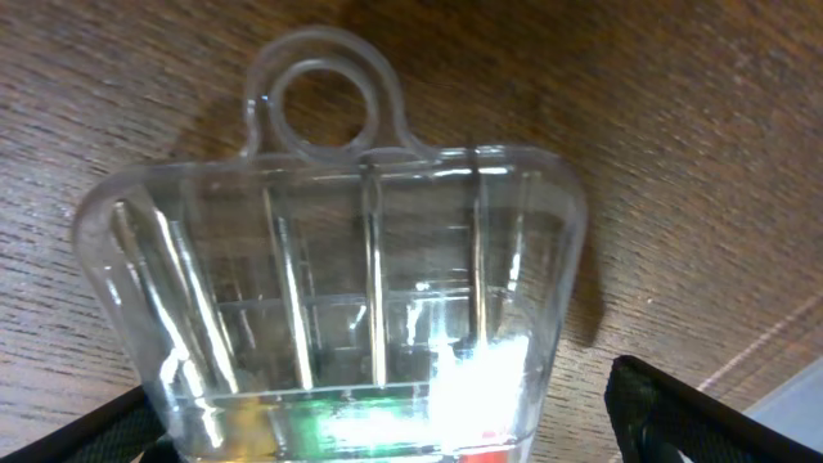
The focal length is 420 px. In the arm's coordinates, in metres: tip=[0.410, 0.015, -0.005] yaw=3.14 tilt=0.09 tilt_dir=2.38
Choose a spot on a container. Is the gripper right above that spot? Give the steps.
Container: pixel (329, 281)
Going straight down, the gripper lands at: (408, 365)
Gap right in the picture: about -0.015 m
Gap up in the picture: about 0.029 m
Picture right, in the arm's axes = (cos(yaw), sin(yaw)) = (cos(3.14), sin(3.14)) = (-1.000, 0.002)
Picture up, in the arm's axes = (-sin(yaw), cos(yaw)) = (-0.002, -1.000)
Move = gap right * picture right + gap up * picture up = -0.015 * (-1.000, 0.002) + 0.029 * (-0.002, -1.000) = (0.015, -0.029) m
New position = tip + move = (0.410, 0.015) + (0.015, -0.029) = (0.425, -0.014) m
Distance to move = sqrt(0.015^2 + (-0.029)^2) = 0.033 m
Lined up (within 0.02 m)? 0.033 >= 0.02, so no
